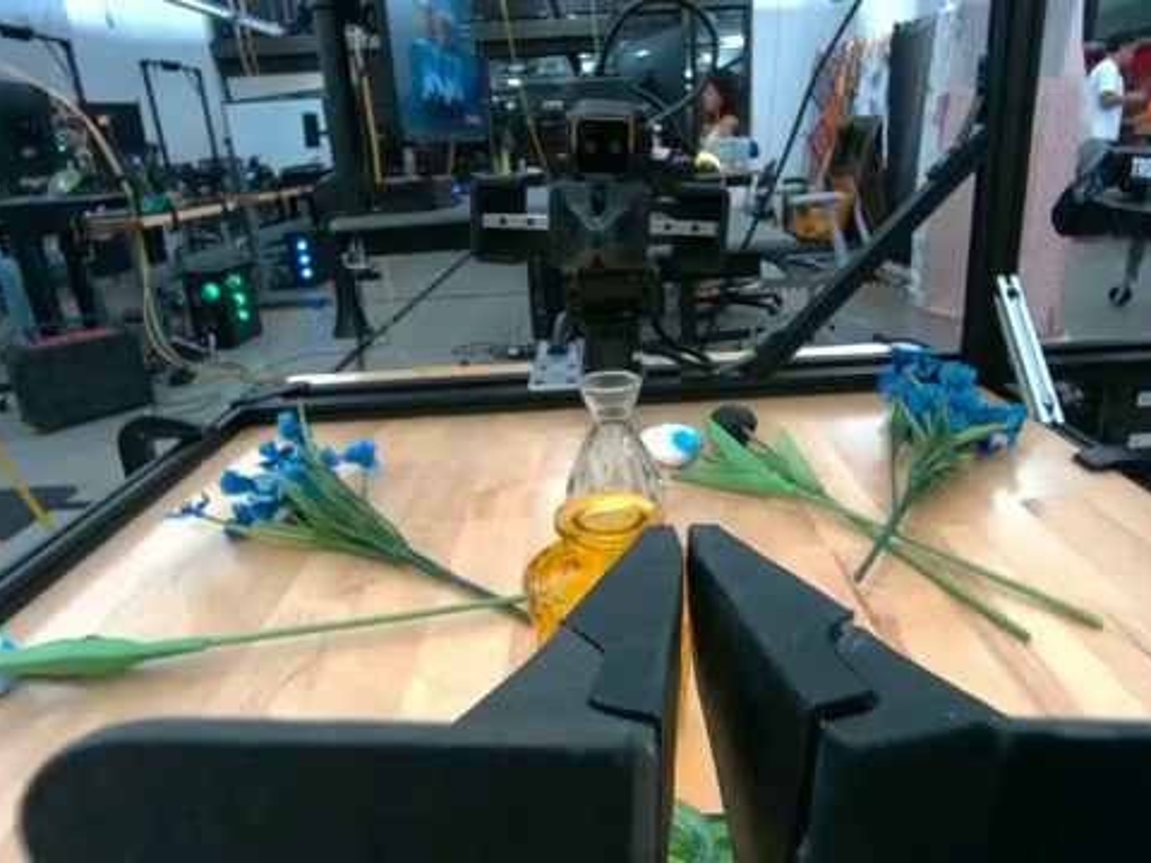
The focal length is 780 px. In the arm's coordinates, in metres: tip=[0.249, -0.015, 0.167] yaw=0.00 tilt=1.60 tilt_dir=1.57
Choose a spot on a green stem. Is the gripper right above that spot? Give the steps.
Green stem: pixel (504, 602)
Spot straight below the gripper: below the picture
Offset right in the picture ≈ -0.081 m
Offset up in the picture ≈ 0.287 m
Picture right, in the arm's axes = (cos(yaw), sin(yaw)) = (cos(0.00), sin(0.00)) = (1.000, 0.000)
Picture up, in the arm's axes = (-sin(yaw), cos(yaw)) = (0.000, 1.000)
Move = offset right * picture right + offset up * picture up = -0.081 * (1.000, 0.000) + 0.287 * (0.000, 1.000) = (-0.081, 0.287) m
New position = tip + move = (0.249, -0.015) + (-0.081, 0.287) = (0.168, 0.272) m
Length of the move = sqrt((-0.081)^2 + 0.287^2) = 0.298 m
Lined up (within 0.02 m)? 0.298 >= 0.02, so no
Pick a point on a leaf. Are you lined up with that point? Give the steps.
Leaf: pixel (73, 658)
Spot straight below the gripper: below the picture
Offset right in the picture ≈ -0.287 m
Offset up in the picture ≈ 0.227 m
Picture right, in the arm's axes = (cos(yaw), sin(yaw)) = (cos(0.00), sin(0.00)) = (1.000, 0.000)
Picture up, in the arm's axes = (-sin(yaw), cos(yaw)) = (0.000, 1.000)
Move = offset right * picture right + offset up * picture up = -0.287 * (1.000, 0.000) + 0.227 * (0.000, 1.000) = (-0.287, 0.227) m
New position = tip + move = (0.249, -0.015) + (-0.287, 0.227) = (-0.038, 0.212) m
Length of the move = sqrt((-0.287)^2 + 0.227^2) = 0.366 m
Lined up (within 0.02 m)? 0.366 >= 0.02, so no
